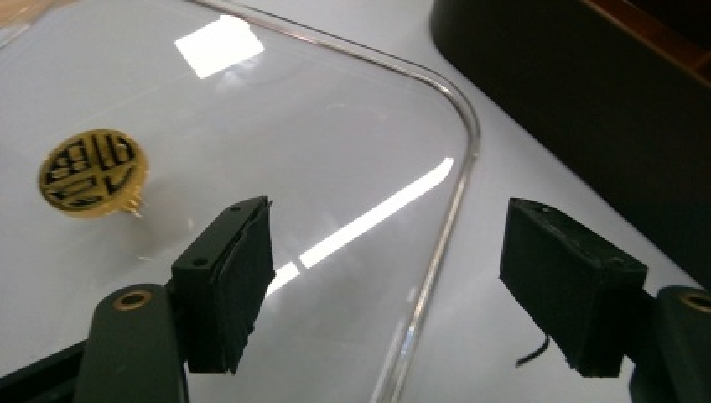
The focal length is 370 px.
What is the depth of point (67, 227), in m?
0.15
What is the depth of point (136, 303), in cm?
6.3
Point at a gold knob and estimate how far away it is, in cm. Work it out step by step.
Position in the image: (91, 172)
Opposite edges: (39, 173), (146, 173)
Size in pixels = 146 - 39 = 107 px
Real size ~ 3.4 cm
Distance = focal length * real size / size in pixels = 370 * 3.4 / 107 = 11.8 cm
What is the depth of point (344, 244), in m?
0.16
